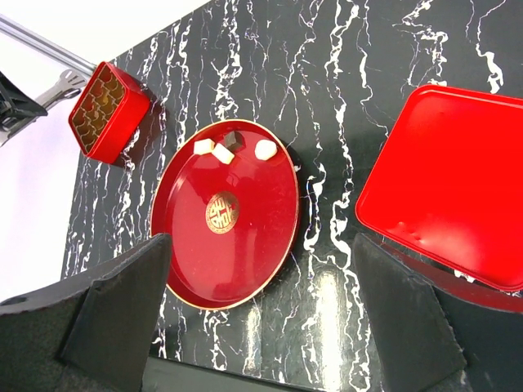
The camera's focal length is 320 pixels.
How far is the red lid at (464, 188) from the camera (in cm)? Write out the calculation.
Physical span: about 18.8 cm
Edge pixels: (433, 258), (507, 97)
Span in the image = sqrt((507 - 433)^2 + (258 - 97)^2) = 177 px
Distance from the camera = focal length * physical span / span in the image = 320 * 18.8 / 177 = 34.0 cm
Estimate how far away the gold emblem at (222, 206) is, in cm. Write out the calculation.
Physical span: about 6.7 cm
Edge pixels: (222, 192), (222, 233)
Span in the image = 233 - 192 = 41 px
Distance from the camera = focal length * physical span / span in the image = 320 * 6.7 / 41 = 52.3 cm
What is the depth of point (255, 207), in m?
0.488
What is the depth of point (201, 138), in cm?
56.5
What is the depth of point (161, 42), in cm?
74.1
